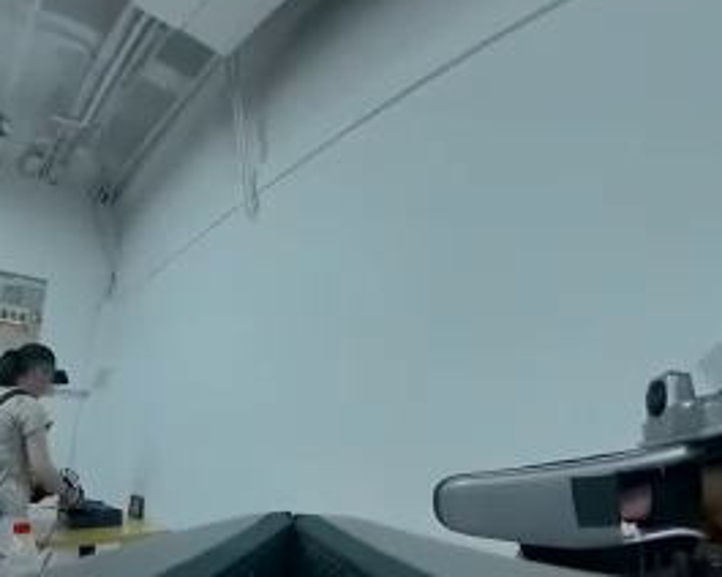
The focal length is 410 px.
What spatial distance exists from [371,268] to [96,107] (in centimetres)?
226.4

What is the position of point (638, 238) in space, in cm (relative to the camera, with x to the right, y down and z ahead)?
(58.8, -11.1, 80.7)

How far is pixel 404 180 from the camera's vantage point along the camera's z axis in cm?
123.9

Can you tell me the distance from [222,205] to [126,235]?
55.66 inches

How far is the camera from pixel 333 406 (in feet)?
3.927

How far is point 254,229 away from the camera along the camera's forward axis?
66.00 inches

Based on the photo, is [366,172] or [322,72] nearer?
[366,172]

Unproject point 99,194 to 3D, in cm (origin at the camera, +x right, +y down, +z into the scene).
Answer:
(-208.3, -79.6, 288.2)

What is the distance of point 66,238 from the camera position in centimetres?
263.8

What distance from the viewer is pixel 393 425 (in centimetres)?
105.6

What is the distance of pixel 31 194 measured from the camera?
8.152ft

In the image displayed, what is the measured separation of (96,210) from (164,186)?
0.921 meters

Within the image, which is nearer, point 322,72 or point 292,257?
point 292,257

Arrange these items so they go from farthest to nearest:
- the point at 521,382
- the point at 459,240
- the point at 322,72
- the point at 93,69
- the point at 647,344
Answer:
the point at 93,69 → the point at 322,72 → the point at 459,240 → the point at 521,382 → the point at 647,344

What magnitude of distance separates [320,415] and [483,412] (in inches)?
20.27

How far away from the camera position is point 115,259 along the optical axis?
2.848 m

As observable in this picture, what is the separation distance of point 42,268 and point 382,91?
8.654 ft

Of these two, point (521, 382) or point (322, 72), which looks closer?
point (521, 382)

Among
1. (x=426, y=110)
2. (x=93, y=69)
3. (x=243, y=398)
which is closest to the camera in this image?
(x=426, y=110)

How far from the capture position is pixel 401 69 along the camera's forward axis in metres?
1.373

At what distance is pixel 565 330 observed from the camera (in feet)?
2.824

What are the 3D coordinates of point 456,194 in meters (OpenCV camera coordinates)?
(0.260, -0.255, 1.113)

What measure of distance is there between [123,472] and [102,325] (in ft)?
3.875
